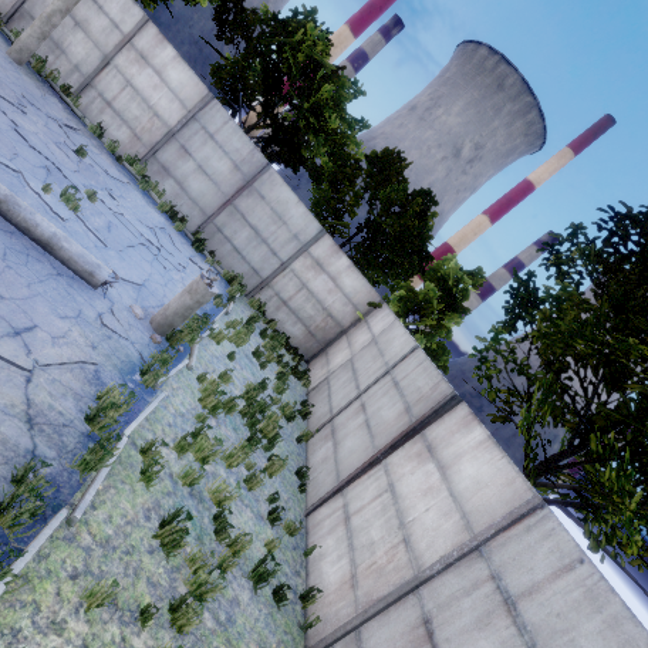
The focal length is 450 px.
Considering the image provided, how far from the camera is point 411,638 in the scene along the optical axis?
525 cm

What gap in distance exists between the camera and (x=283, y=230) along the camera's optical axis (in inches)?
629

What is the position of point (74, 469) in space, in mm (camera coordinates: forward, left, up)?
(4965, 2791, -1627)

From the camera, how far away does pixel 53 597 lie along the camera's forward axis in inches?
152

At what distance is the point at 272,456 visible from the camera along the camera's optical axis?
901 cm

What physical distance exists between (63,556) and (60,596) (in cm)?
36

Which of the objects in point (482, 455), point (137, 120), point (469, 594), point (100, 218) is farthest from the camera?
point (137, 120)

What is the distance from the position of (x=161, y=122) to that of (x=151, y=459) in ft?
42.4

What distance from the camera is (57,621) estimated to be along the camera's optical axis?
377cm

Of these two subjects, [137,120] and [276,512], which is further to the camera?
[137,120]

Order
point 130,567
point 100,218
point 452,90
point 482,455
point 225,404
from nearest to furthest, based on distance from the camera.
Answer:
point 130,567, point 482,455, point 225,404, point 100,218, point 452,90

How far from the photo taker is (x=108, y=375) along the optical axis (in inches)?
260

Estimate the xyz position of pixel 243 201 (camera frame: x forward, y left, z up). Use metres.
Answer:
(15.67, 2.82, 4.26)

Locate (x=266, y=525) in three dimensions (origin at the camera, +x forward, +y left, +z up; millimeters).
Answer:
(7471, 963, -3317)

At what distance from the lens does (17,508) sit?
3870 millimetres

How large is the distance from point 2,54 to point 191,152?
18.5 feet

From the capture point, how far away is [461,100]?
79.0m

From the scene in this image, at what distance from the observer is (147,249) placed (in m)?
11.5

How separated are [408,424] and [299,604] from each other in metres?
3.58

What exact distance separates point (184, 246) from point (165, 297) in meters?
4.50

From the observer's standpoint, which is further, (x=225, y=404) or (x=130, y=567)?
(x=225, y=404)

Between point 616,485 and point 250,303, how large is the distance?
1174 centimetres

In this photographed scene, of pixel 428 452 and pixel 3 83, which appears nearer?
pixel 428 452
